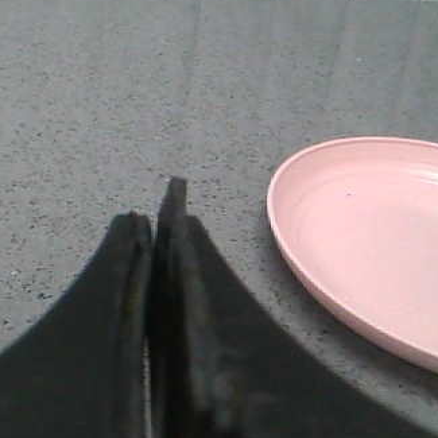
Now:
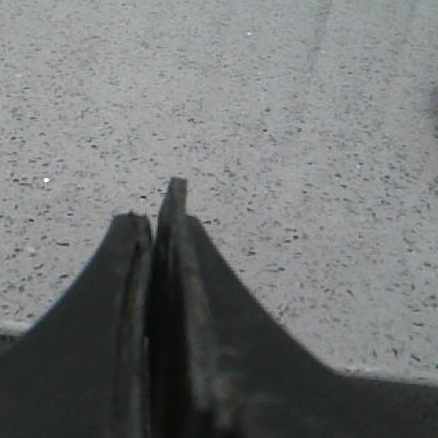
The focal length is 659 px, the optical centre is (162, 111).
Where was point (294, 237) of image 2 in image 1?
hidden
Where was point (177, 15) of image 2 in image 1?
[30, 153]
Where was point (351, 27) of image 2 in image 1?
[193, 141]
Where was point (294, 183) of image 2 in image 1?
hidden
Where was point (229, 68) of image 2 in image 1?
[79, 216]
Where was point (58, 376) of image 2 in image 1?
on the gripper
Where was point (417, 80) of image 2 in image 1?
[249, 199]
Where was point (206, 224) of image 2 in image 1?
hidden
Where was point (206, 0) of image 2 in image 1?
[59, 127]
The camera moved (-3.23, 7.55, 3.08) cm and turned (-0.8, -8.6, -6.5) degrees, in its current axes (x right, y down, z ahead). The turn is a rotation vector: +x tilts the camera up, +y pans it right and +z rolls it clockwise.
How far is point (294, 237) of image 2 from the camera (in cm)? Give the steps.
Match in image 1: hidden, so can't triangulate
Estimated depth: about 23.2 cm
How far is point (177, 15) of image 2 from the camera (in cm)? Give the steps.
Match in image 1: (30, 153)
Lens distortion: small
Without the rotation = (30, 153) rotated by (0.8, 8.6, 6.5) degrees = (127, 134)
Disparity in y = 134 - 15 = 119 px
Pixels from centre = 134 - 111 = 23 px
Depth = (focal length * move down - pixels from centre * move ahead) / disparity = (659 * 7.55 - 23 * 3.08) / 119 = (4975.45 - 70.84) / 119 = 4904.61 / 119 = 41.2 cm
